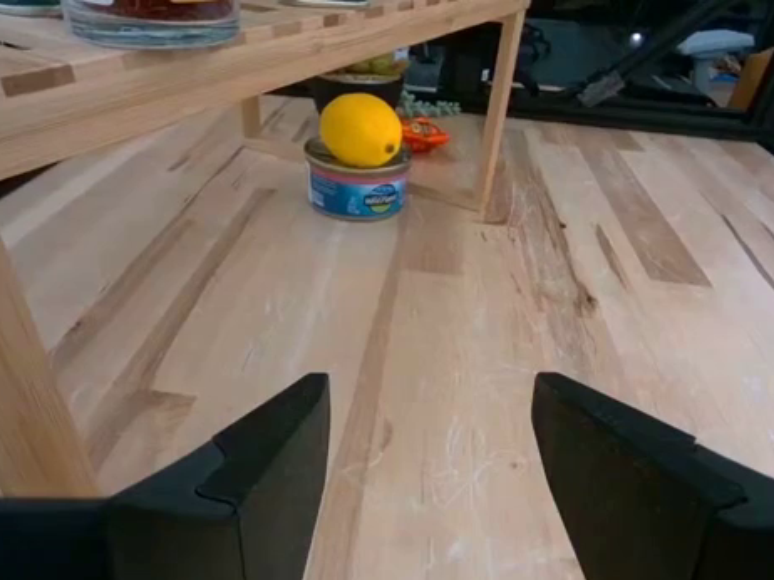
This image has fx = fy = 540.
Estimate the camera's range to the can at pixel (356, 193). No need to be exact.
408 millimeters

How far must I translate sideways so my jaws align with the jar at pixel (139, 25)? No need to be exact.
63 millimeters left

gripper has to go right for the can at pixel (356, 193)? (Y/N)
N

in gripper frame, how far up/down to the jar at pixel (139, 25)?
74 millimeters up

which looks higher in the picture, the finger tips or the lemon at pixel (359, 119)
the lemon at pixel (359, 119)

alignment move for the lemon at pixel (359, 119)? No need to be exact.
19 millimeters left, 50 millimeters up

